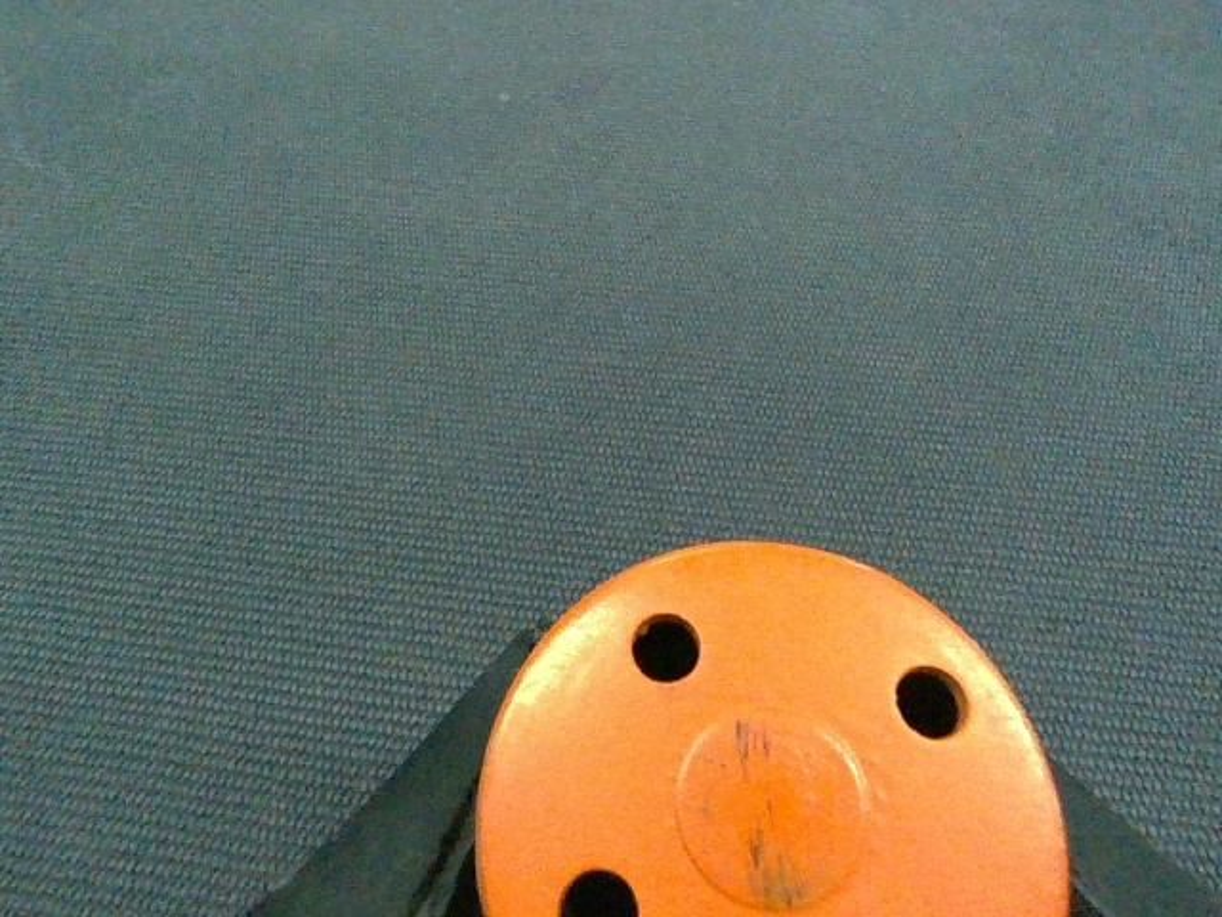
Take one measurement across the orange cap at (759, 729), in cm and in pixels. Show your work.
True span: about 4.8 cm
Endpoints: (495, 729), (1032, 729)
Span in pixels = 1032 - 495 = 537 px
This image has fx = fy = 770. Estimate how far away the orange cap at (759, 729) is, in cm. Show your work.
Distance = focal length * true span / span in pixels = 770 * 4.8 / 537 = 6.9 cm
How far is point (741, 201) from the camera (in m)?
0.218
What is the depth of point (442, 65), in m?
0.255
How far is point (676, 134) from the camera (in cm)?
23.6
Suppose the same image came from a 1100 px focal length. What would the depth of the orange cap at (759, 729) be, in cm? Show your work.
Distance = focal length * true span / span in pixels = 1100 * 4.8 / 537 = 9.8 cm
